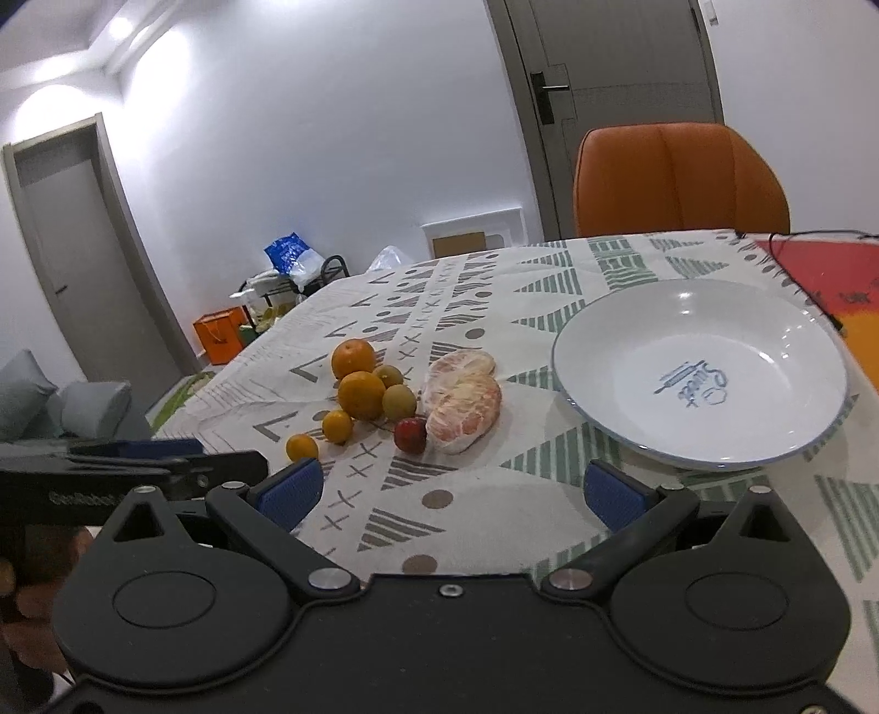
Input: Real-world size check: the red fruit near (411, 435) or the pomelo, which is smaller?
Output: The red fruit
Input: right or left: to end up in the horizontal centre of the frame, which way does the plate near (594, 384) move?
Output: Left
Input: is the plate near (594, 384) left or right of the red fruit near (411, 435) in this picture?
Output: Right
Input: The spot occupied by the plate near (594, 384) is where the pomelo near (465, 403) needs to end up; what move in the camera's left/right, up/down and forward/back directions gets it there?
Output: Right by 8.4 cm / up by 1.3 cm / back by 1.0 cm
